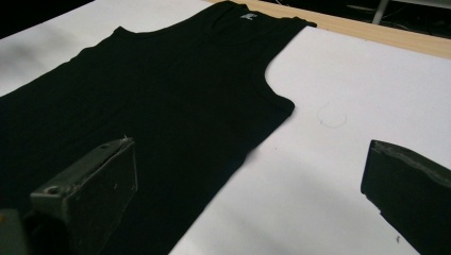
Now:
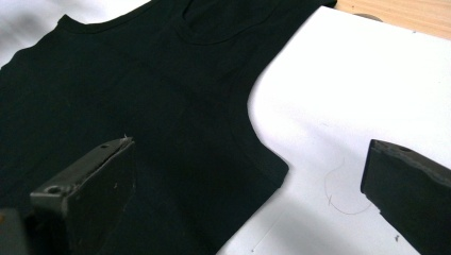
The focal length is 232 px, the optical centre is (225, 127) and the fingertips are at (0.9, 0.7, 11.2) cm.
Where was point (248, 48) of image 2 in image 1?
[261, 47]
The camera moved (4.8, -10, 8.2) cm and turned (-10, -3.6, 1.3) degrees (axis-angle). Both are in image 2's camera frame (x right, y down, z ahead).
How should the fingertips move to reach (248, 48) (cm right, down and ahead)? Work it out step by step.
Same point in image 1: (261, 47)
Lens distortion: small
Without the rotation = (261, 47) rotated by (10, 3.6, -1.3) degrees = (277, -4)
Disparity in y = -4 - 48 = -52 px
Pixels from centre = -4 - 127 = -131 px
Depth = (focal length * move down - pixels from centre * move ahead) / disparity = (232 * (-10) - (-131) * 8.2) / (-52) = (-2320 - (-1074.2)) / (-52) = -1245.8 / (-52) = 24.0 cm
Right of the camera = (x - centre x) * depth / focal length = (248 - 225) * 24.0 / 232 = 2.4 cm
Down from the camera = (y - centre y) * depth / focal length = (48 - 127) * 24.0 / 232 = -8.2 cm
Offset = (right, down, depth) - fingertips = (2.4, -8.2, 24.0) - (0.9, 0.7, 11.2) = (1.5, -8.9, 12.8) cm
Is that point where the fingertips would close? no
